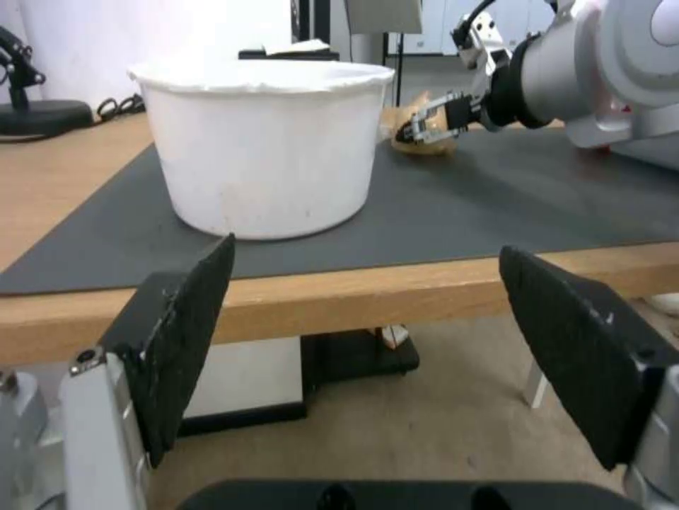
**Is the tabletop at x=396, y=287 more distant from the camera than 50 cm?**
no

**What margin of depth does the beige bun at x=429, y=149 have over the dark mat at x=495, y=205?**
The extra depth of the beige bun at x=429, y=149 over the dark mat at x=495, y=205 is 13 cm.

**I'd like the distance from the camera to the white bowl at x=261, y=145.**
The white bowl at x=261, y=145 is at a depth of 25 cm.

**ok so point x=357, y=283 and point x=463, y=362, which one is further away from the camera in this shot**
In terms of distance to the camera, between point x=357, y=283 and point x=463, y=362 the larger belongs to point x=463, y=362.

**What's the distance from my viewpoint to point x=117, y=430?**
Point x=117, y=430 has a depth from the camera of 6 cm.

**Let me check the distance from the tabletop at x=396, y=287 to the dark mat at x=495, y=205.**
Measured in 3D, the distance from the tabletop at x=396, y=287 to the dark mat at x=495, y=205 is 17 cm.

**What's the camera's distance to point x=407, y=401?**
The range from the camera to point x=407, y=401 is 122 cm.

